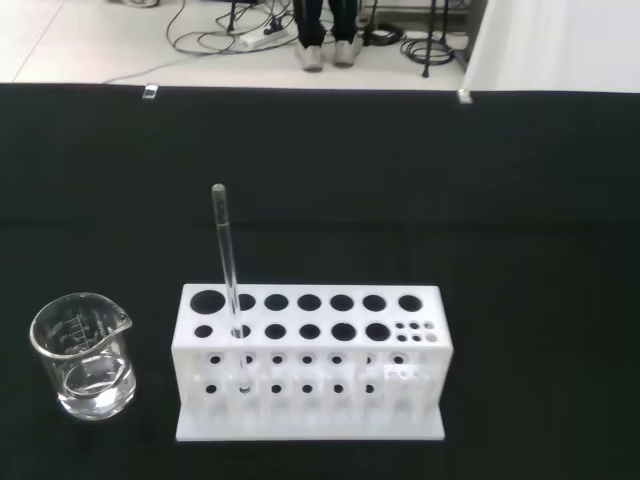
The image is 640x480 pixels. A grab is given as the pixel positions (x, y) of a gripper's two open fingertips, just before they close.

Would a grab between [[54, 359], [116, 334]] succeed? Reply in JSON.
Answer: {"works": false, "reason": "too_narrow"}

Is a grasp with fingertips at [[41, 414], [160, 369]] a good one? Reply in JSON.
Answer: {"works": false, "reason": "slips"}

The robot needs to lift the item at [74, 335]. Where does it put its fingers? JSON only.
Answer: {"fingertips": [[29, 366], [141, 326]]}

